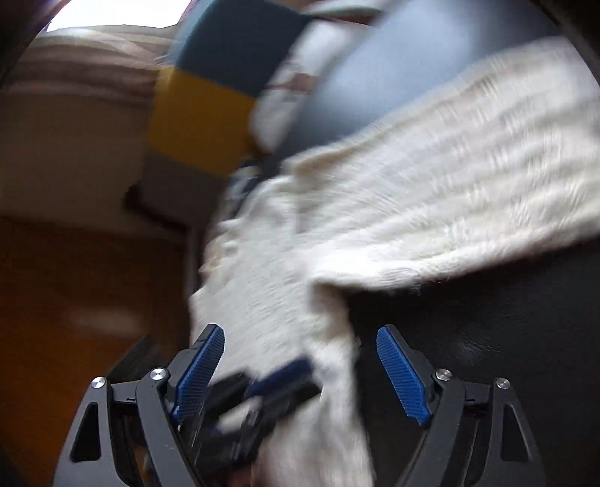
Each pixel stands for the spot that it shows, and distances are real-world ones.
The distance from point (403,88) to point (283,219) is 0.199 m.
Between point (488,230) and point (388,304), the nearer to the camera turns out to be point (488,230).
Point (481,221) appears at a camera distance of 0.100 m.
